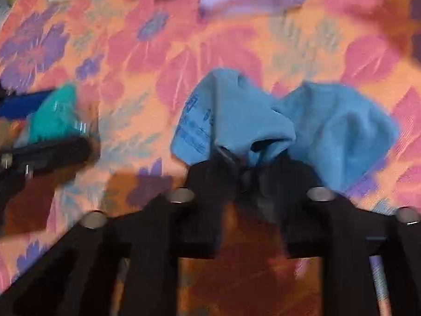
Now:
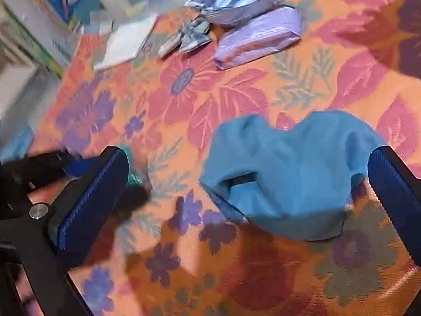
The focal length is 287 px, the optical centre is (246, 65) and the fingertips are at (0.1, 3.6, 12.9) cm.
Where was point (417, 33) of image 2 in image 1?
out of view
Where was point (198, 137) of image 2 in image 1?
[169, 95]
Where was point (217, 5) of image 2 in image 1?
out of view
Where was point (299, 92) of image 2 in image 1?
[300, 63]
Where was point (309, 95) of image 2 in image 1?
[312, 68]
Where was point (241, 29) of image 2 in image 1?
out of view
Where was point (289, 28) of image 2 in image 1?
out of view
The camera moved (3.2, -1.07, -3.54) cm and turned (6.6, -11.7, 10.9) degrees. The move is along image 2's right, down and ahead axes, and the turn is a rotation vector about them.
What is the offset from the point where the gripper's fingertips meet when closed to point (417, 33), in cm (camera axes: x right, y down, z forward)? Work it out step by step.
In image 1: out of view, so can't triangulate
Depth: about 18.2 cm
Right of the camera: about 12.5 cm
Down from the camera: about -2.4 cm
From the fingertips = (right, down, depth) - fingertips = (12.5, -2.4, 18.2) - (0.1, 3.6, 12.9) = (12.4, -6.0, 5.3) cm
If I closed now, would that point be between the fingertips? no
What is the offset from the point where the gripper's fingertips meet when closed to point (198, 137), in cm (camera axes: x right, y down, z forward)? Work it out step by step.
In image 1: (169, 95)
Lens distortion: small
Corrected for the turn = (169, 95) rotated by (-6.6, 11.7, -10.9) degrees = (238, 136)
Parallax in x = 238 - 198 = 40 px
Pixels from centre = 238 - 246 = -8 px
Depth = (focal length * move right - pixels from centre * move ahead) / parallax = (287 * 3.2 - (-8) * (-3.54)) / 40 = (918.4 - 28.32) / 40 = 890.08 / 40 = 22.3 cm
Right of the camera: about -3.8 cm
Down from the camera: about 5.7 cm
From the fingertips = (right, down, depth) - fingertips = (-3.8, 5.7, 22.3) - (0.1, 3.6, 12.9) = (-3.9, 2.1, 9.4) cm
If I closed now, would that point be between the fingertips? no
